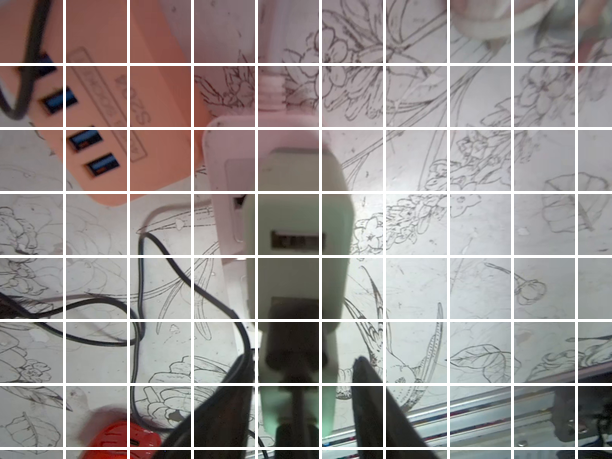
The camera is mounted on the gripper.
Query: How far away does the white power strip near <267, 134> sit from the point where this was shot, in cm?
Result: ~9.2cm
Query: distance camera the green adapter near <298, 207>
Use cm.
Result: ~5.6cm
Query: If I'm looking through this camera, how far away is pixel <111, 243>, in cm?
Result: ~14.3cm
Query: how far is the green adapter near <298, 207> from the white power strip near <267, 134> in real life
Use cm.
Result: ~4.7cm
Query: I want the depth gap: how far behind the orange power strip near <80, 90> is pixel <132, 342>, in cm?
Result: ~9.2cm
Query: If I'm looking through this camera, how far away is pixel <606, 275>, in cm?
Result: ~17.2cm
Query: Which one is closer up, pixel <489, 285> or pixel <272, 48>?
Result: pixel <272, 48>
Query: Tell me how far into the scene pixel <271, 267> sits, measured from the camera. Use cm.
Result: ~6.2cm
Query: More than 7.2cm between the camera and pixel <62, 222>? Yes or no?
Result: yes
